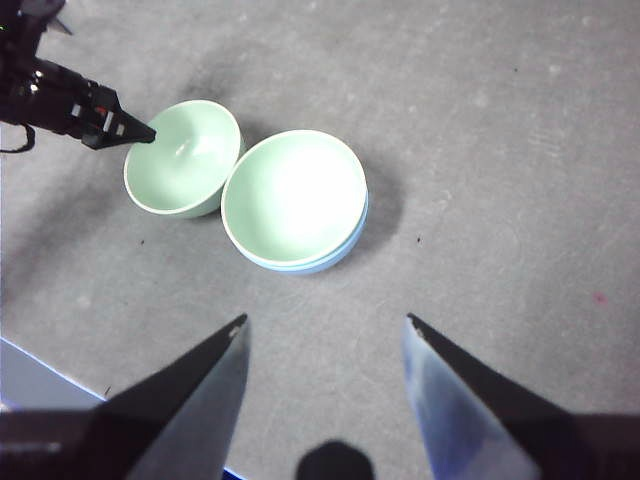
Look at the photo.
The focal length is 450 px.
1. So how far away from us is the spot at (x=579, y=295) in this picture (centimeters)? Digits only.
38.5
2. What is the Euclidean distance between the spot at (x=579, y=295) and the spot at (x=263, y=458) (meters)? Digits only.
0.300
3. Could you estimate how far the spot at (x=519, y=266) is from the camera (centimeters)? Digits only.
40.6
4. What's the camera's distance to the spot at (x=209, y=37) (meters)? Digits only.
0.639
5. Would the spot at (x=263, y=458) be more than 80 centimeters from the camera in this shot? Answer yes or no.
no
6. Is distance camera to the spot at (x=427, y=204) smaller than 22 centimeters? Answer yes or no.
no
